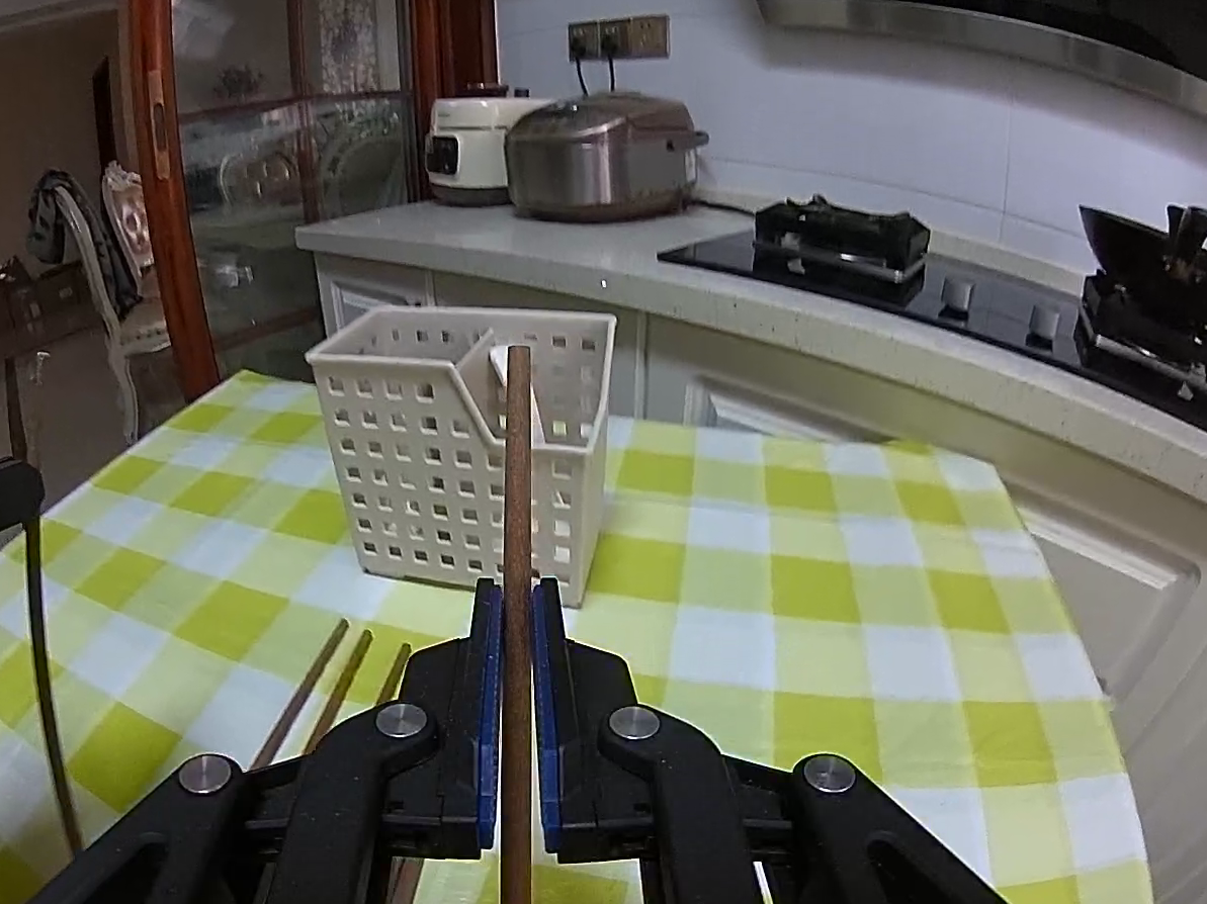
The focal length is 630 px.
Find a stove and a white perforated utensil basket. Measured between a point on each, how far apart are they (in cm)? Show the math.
Stove: at (877, 261), depth ≈ 64.5 cm
White perforated utensil basket: at (411, 397), depth ≈ 30.4 cm
Offset in the image plane ≈ 53.3 cm
Depth offset = 64.5 - 30.4 = 34.1 cm
Total distance = sqrt(offset in the image plane^2 + depth offset^2) = sqrt(53.3^2 + 34.1^2) = 63.3 cm
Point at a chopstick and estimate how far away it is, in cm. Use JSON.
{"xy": [523, 575], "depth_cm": 12.0}
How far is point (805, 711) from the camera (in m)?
0.271
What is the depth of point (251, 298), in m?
1.269
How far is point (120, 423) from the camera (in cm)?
233.0
